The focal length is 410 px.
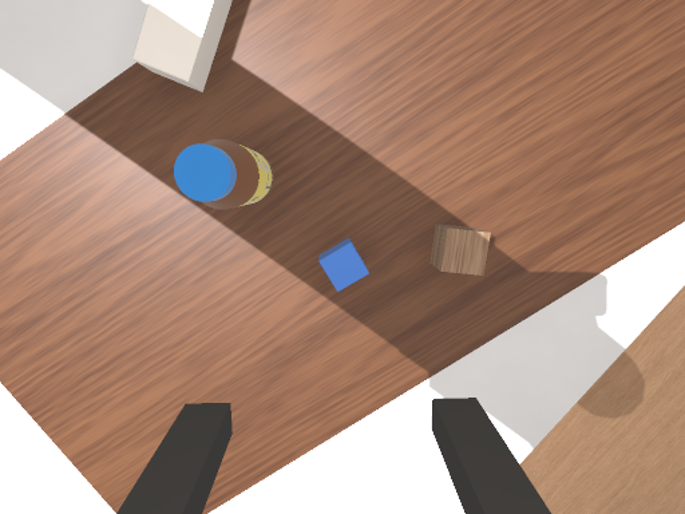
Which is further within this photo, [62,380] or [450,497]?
[450,497]

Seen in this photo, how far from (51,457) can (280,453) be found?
21.2cm

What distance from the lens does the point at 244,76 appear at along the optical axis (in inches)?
12.83

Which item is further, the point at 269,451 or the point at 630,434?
the point at 630,434

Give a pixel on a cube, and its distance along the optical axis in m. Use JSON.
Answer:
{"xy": [459, 249], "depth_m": 0.321}

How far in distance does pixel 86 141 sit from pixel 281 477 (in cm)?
34.4

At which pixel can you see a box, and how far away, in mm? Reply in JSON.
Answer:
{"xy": [181, 39], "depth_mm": 287}

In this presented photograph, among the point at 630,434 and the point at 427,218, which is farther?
the point at 630,434

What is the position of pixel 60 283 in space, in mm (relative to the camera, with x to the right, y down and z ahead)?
(-241, 22, 350)

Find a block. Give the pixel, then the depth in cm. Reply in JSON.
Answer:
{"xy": [343, 264], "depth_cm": 32.5}

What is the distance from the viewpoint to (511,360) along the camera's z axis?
0.38m

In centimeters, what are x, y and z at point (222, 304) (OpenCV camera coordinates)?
(-10.5, 4.1, 35.8)

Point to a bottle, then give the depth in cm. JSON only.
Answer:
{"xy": [220, 174], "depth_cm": 21.7}

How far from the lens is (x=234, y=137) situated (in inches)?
13.14

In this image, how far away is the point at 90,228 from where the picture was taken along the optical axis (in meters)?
0.34

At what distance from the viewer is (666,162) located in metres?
0.35

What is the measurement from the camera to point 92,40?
0.32m

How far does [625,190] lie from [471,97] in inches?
6.17

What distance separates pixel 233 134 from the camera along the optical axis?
1.094ft

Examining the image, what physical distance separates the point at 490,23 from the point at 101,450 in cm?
50.1

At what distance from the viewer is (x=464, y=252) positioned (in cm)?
32.1
